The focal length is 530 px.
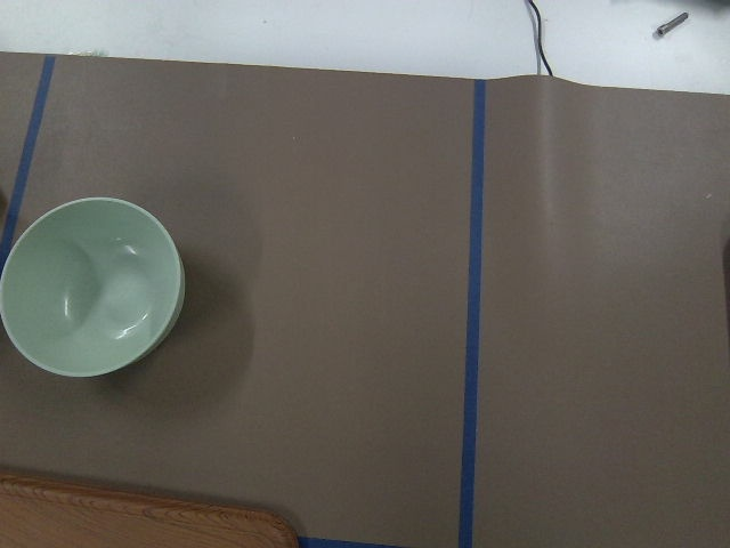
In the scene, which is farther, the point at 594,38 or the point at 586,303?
the point at 594,38

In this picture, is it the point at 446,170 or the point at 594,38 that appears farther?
the point at 594,38

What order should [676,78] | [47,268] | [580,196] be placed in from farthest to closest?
[676,78], [580,196], [47,268]

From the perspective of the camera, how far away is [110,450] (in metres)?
0.416

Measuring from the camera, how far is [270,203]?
46.0 cm

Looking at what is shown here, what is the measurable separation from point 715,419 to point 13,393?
21.91 inches

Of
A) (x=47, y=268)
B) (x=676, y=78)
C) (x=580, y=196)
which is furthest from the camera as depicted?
(x=676, y=78)

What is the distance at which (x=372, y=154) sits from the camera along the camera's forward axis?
18.43 inches

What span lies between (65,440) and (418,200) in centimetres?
34.5

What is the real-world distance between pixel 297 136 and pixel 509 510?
13.92 inches

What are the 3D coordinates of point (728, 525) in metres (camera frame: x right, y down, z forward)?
(0.268, 0.184, 0.389)

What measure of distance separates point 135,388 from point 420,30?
48.5cm

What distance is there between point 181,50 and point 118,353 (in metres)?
0.380

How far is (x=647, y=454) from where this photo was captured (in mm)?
403

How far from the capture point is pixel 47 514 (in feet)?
1.300

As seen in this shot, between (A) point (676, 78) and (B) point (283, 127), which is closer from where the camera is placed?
(B) point (283, 127)

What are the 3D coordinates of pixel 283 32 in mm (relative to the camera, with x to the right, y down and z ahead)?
(-95, -284, 616)

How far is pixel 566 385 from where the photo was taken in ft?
1.368

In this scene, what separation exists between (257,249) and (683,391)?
0.360m

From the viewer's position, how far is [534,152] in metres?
0.464

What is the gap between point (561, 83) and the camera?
47.8 cm

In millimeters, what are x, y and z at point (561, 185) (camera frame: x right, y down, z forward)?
(168, -79, 456)

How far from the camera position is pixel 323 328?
43.4 centimetres
